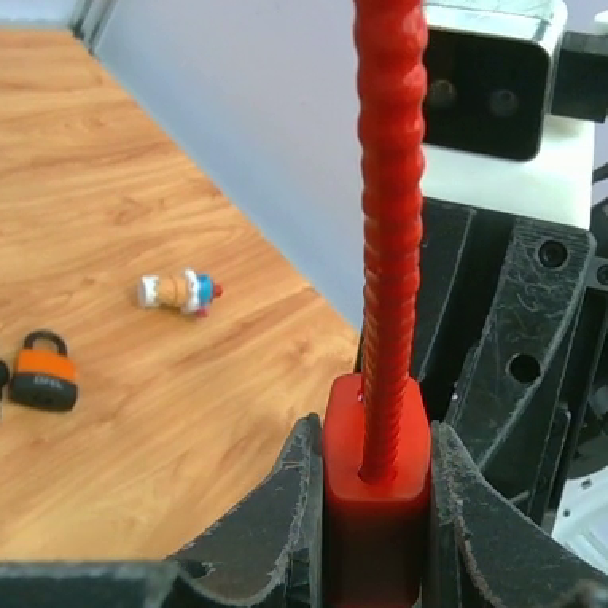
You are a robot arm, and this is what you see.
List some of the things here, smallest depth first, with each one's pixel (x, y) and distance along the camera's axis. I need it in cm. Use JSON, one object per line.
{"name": "orange padlock", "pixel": [40, 379], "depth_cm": 50.6}
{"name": "small toy figurine", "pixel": [188, 292], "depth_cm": 65.3}

